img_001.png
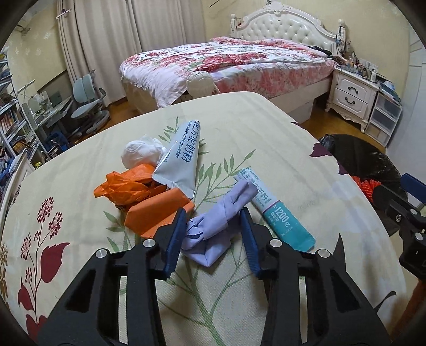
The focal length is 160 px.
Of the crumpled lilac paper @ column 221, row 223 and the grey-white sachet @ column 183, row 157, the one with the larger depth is the grey-white sachet.
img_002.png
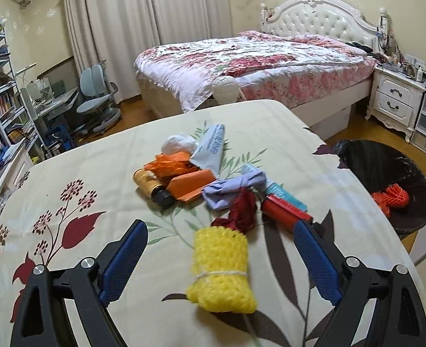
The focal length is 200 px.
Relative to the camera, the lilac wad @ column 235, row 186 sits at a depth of 215 mm.
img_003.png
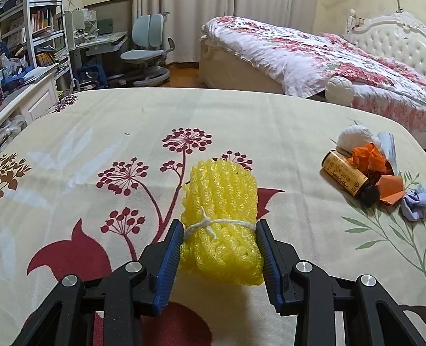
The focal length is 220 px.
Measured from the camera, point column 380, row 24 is 1582 mm away.
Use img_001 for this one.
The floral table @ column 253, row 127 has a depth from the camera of 226 mm.
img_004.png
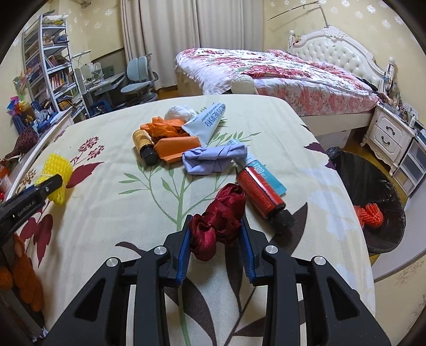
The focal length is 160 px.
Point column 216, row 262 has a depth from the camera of 120 mm.
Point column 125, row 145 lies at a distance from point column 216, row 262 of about 231 mm.
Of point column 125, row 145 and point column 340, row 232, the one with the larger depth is point column 125, row 145.
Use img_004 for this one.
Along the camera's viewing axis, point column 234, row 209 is 115 mm out.
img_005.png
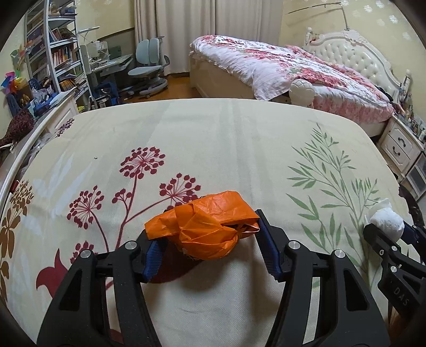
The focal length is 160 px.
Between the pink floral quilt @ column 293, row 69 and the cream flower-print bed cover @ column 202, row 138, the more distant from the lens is the pink floral quilt.
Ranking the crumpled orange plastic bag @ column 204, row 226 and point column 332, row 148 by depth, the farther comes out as point column 332, row 148.
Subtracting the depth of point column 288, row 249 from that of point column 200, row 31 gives 1815 mm.
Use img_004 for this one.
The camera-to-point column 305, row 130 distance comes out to 258 mm.
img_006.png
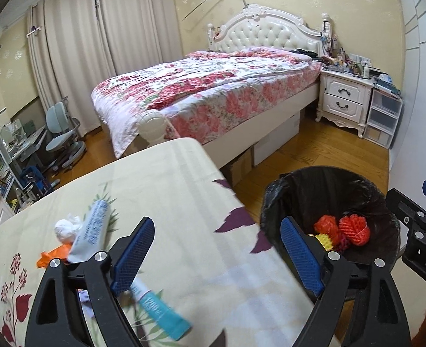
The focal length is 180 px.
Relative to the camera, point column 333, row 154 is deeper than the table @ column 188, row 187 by 950 mm.
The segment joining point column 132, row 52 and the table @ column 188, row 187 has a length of 2975 mm.
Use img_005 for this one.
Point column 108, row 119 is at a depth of 262 mm.
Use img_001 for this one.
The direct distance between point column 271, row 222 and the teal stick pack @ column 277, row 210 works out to 11 mm.
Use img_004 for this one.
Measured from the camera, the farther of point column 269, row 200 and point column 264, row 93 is point column 264, row 93.
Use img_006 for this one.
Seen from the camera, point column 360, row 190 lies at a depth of 286 mm.
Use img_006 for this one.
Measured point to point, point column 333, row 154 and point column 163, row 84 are 1292 mm apart.
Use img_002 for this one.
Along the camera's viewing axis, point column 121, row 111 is 2454 mm out.
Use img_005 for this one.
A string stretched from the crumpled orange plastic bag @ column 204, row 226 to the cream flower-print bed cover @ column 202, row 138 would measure 146 mm.
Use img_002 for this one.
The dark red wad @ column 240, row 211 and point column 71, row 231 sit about 238 mm from each other.
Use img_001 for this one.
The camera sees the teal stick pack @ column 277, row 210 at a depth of 127 mm.
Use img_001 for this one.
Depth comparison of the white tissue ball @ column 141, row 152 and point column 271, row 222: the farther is the white tissue ball @ column 141, row 152.
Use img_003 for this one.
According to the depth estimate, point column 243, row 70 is 1070 mm from the camera.
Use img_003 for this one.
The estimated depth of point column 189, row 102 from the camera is 336 mm.
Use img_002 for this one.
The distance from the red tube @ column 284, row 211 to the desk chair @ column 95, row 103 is 2415 mm.
